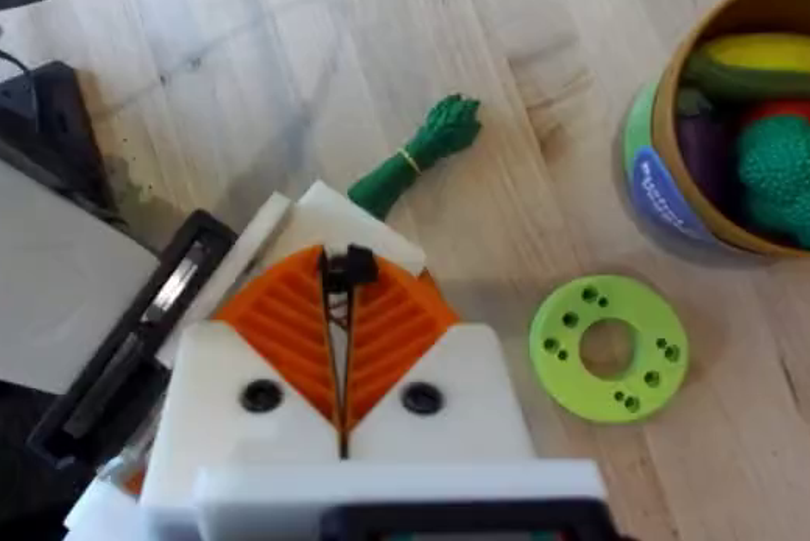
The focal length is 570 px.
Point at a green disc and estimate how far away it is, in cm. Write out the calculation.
Pixel: (603, 350)
Endpoints: (531, 349), (687, 349)
Apparent size = 687 - 531 = 156 px
Physical size ≈ 8.9 cm
Depth = focal length × physical size / apparent size = 570 × 8.9 / 156 = 32.5 cm
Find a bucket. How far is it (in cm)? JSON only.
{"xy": [728, 131], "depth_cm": 29.9}
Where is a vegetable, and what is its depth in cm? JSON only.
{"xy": [415, 150], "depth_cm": 35.9}
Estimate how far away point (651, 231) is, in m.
0.361
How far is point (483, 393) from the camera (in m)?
0.144
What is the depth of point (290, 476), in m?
0.111
